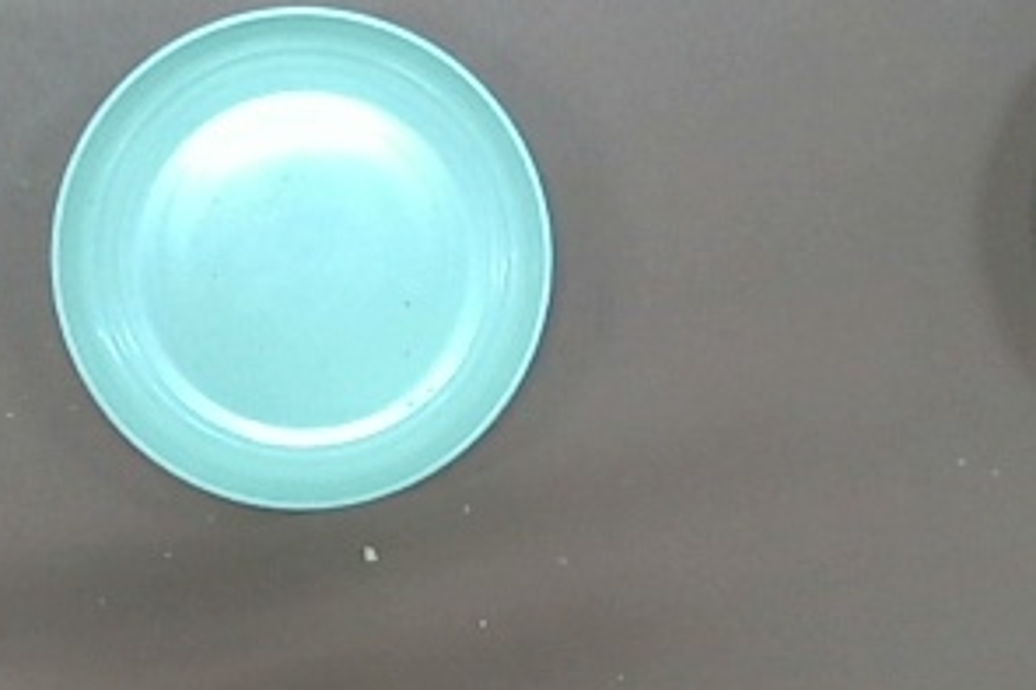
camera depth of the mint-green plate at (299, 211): 55.4 centimeters
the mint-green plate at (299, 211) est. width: 19.8 centimeters
